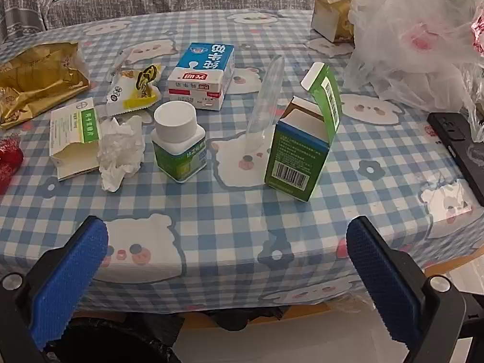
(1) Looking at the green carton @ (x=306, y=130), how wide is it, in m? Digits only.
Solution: 0.045
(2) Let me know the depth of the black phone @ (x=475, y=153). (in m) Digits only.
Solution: 0.292
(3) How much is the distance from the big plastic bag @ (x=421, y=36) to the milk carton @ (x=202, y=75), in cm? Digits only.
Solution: 31.7
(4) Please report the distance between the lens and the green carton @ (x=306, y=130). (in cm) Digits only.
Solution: 22.5
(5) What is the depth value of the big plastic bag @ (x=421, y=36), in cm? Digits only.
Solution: 34.5
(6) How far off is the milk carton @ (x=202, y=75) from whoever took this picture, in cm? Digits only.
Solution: 35.2
